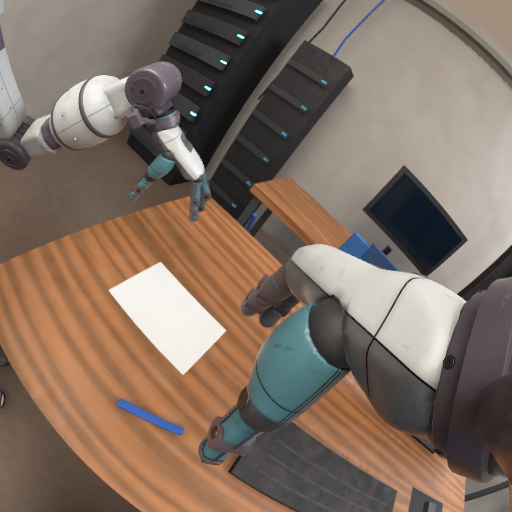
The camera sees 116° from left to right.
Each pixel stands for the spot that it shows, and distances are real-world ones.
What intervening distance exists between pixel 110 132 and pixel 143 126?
85.46 inches

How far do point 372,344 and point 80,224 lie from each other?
179.2 centimetres

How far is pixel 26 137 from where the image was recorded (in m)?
0.364

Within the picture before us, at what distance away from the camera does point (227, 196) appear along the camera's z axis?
2.149 meters

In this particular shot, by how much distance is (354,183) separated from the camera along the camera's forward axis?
6.657 feet

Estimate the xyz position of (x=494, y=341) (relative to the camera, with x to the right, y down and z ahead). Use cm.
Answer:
(5.4, 1.9, 3.7)

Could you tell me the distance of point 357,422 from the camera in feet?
2.132

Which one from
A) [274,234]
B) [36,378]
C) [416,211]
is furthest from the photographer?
[274,234]

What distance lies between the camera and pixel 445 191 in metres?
1.664

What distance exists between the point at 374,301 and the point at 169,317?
568mm

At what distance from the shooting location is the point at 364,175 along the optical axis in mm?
1962

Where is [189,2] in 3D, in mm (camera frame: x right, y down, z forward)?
(-730, -2783, 1708)

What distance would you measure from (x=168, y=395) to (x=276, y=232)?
2207mm

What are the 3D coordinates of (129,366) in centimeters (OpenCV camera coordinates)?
(-26.0, 22.7, 44.1)

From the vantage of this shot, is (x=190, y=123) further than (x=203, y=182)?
Yes

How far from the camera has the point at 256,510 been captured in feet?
1.120

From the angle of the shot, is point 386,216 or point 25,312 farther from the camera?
point 386,216

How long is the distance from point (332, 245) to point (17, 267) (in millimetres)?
1432

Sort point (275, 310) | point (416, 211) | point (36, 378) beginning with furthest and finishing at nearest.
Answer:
point (416, 211), point (36, 378), point (275, 310)

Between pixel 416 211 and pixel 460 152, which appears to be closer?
pixel 416 211

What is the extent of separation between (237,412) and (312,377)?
0.057 m

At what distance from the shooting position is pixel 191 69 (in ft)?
5.240

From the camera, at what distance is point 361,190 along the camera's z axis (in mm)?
2022
